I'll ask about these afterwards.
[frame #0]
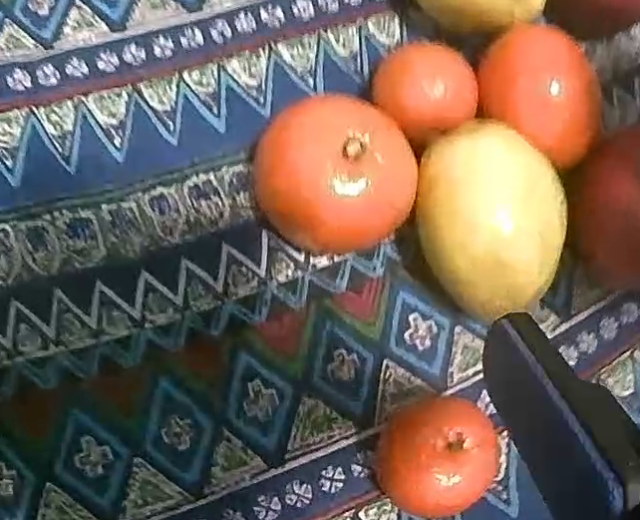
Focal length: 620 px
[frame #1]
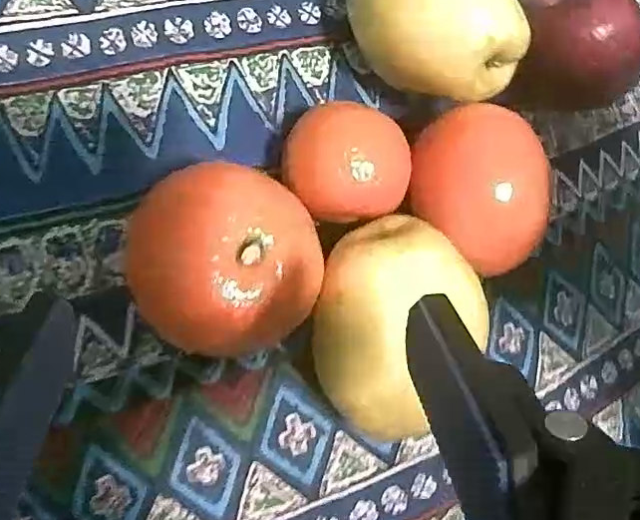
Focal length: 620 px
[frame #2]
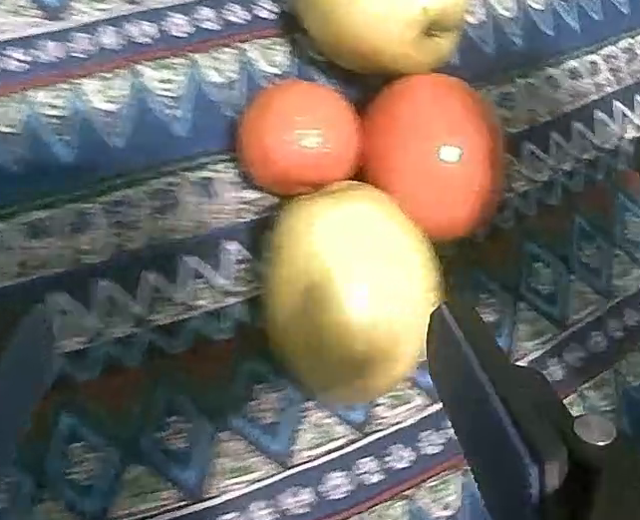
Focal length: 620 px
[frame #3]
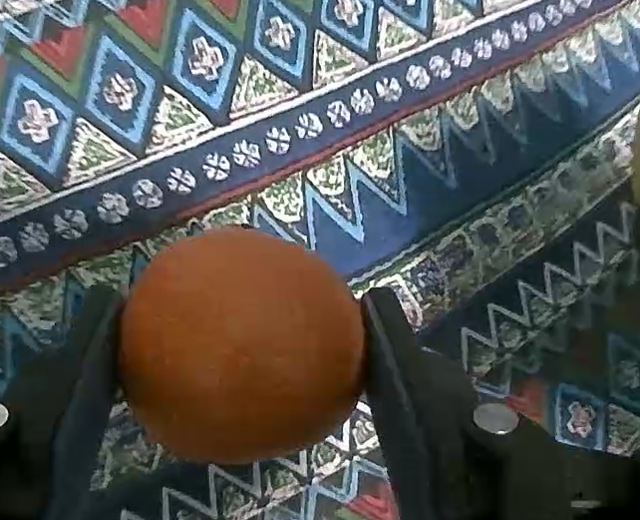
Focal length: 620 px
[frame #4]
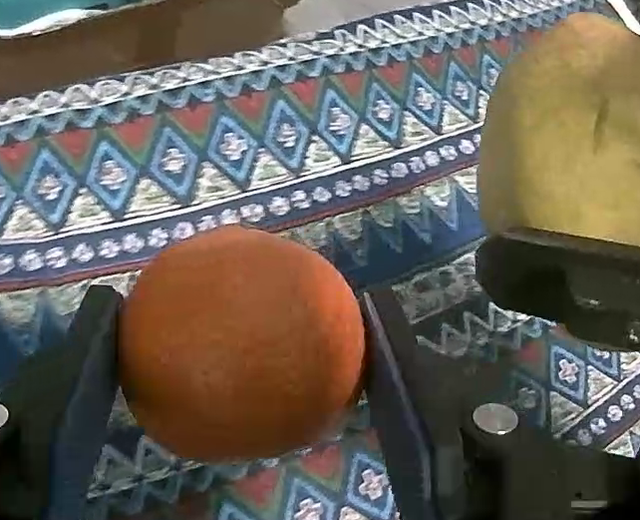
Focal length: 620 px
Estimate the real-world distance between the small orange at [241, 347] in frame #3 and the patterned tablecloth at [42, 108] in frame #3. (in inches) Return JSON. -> {"estimate_in": 6.3}
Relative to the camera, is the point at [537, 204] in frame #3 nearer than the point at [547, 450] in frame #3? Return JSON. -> {"estimate": false}
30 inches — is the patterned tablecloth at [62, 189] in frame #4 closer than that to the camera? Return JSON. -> {"estimate": true}
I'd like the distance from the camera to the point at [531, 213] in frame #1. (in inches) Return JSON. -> {"estimate_in": 8.5}
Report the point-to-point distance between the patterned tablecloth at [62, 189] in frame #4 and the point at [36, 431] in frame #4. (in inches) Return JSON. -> {"estimate_in": 10.3}
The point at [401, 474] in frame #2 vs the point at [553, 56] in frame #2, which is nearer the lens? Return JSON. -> {"estimate": "point at [401, 474] in frame #2"}
